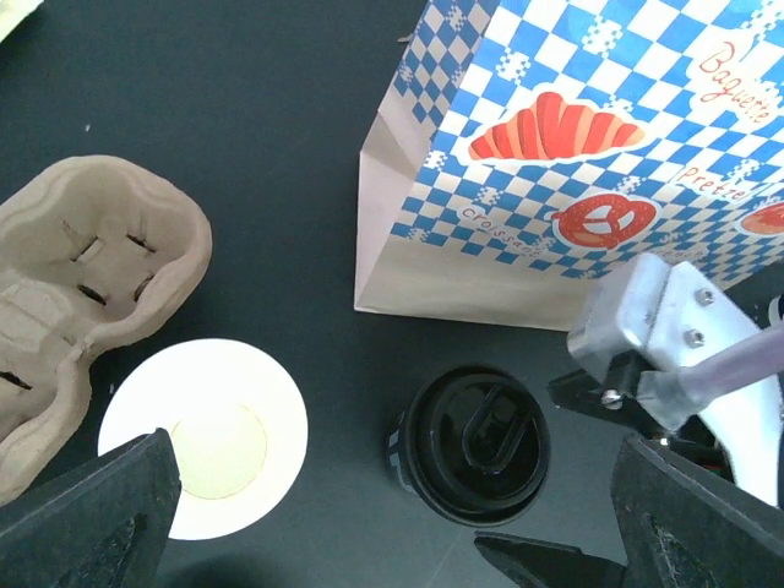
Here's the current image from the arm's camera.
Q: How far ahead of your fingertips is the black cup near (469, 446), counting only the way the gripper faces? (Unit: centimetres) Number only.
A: 12.2
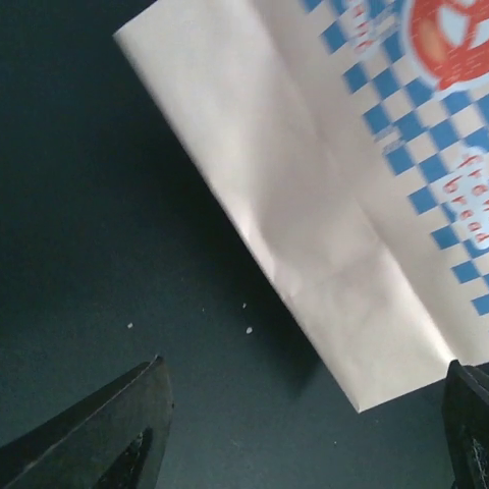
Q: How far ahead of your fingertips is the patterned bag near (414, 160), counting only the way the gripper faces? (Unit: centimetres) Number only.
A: 11.7
